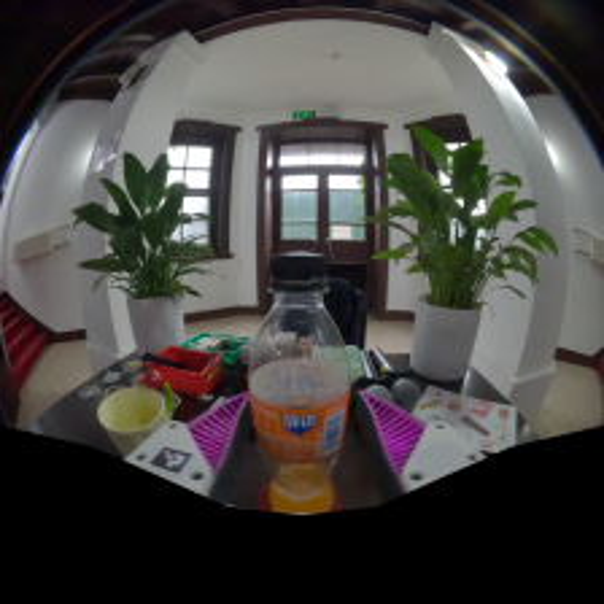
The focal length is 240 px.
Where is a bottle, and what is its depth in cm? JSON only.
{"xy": [297, 381], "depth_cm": 11.0}
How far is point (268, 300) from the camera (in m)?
3.483
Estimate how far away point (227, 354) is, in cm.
46.2
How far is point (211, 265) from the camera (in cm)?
320.5
